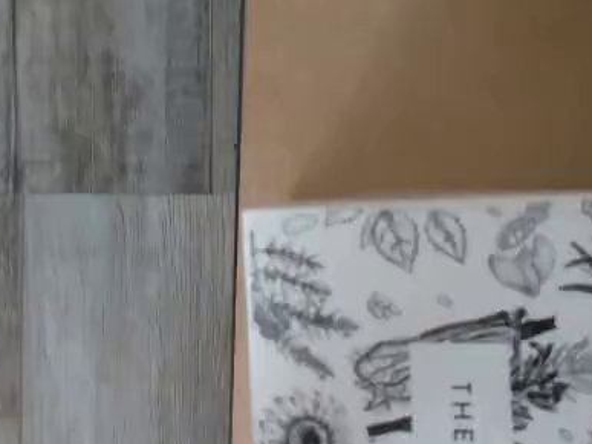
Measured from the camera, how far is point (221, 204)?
1.307ft

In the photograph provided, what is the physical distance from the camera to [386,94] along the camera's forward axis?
322mm

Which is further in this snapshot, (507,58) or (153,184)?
(153,184)

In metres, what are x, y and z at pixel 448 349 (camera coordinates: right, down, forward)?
(0.023, 0.019, 0.139)

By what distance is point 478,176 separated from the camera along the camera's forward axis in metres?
0.322

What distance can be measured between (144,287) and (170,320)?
0.060 feet

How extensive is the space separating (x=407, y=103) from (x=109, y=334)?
16.9cm

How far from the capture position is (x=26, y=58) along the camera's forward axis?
397 mm

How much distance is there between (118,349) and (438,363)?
280 mm

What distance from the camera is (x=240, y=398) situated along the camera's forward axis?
1.066 ft

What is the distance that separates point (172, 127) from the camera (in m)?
0.398

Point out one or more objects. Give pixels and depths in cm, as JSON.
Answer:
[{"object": "box", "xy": [453, 369], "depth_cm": 13.9}, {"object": "brown shelf board", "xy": [415, 62], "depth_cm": 32.2}]

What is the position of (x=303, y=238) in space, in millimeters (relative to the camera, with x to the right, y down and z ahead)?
(1, 2, 142)

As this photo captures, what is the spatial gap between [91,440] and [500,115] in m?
0.221

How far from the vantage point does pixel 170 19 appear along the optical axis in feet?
1.301

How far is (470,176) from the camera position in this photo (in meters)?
0.322

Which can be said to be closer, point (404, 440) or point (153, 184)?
point (404, 440)

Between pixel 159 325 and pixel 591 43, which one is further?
pixel 159 325
